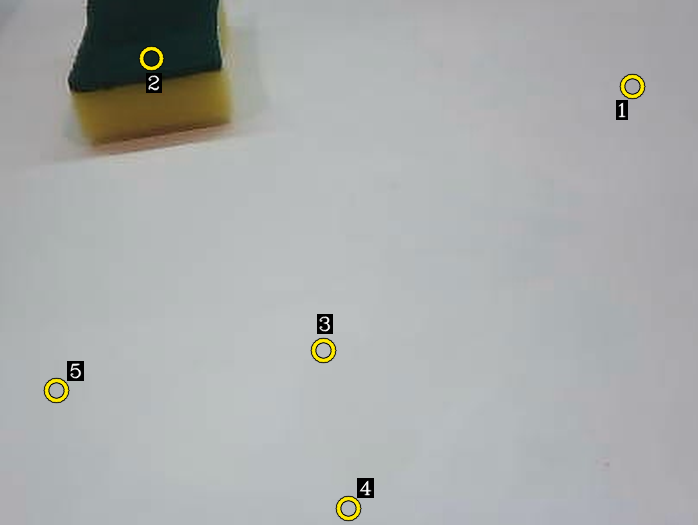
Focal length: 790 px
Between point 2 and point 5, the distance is 17.0 cm.
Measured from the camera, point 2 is 35.5 cm away.
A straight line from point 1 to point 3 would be 19.5 cm long.
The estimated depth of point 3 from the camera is 25.7 cm.
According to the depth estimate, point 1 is 35.5 cm from the camera.
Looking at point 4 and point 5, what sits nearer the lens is point 4.
